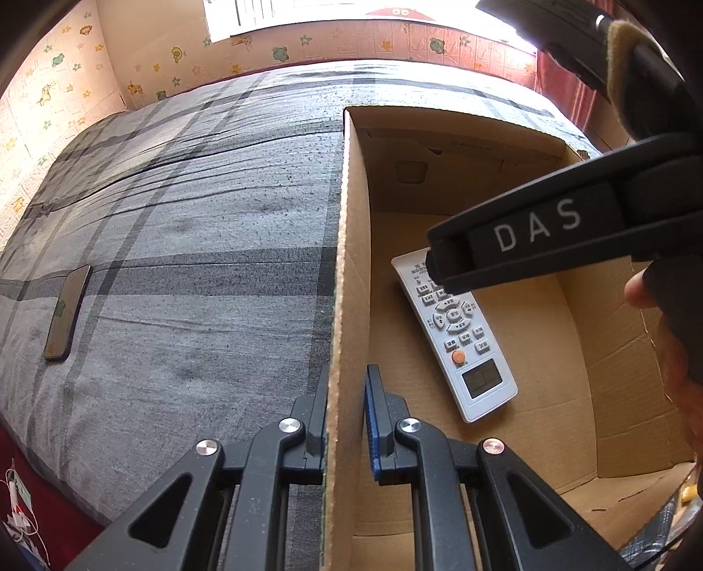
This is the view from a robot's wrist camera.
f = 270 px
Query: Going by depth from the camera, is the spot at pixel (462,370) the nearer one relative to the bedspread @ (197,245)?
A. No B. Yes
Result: B
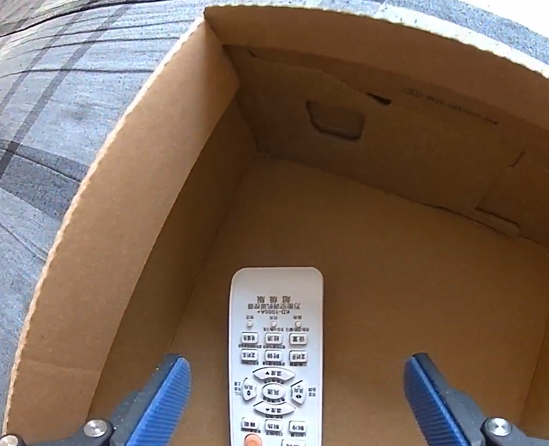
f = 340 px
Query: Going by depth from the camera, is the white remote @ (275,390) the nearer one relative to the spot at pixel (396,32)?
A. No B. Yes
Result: A
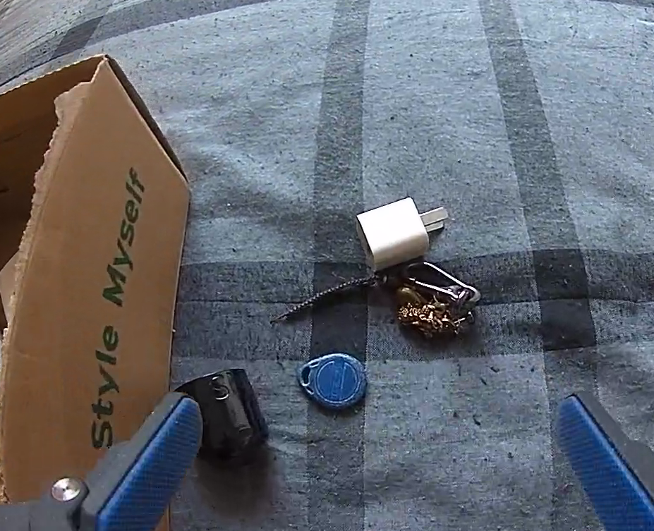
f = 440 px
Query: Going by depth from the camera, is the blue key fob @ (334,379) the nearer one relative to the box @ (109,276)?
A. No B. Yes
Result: A
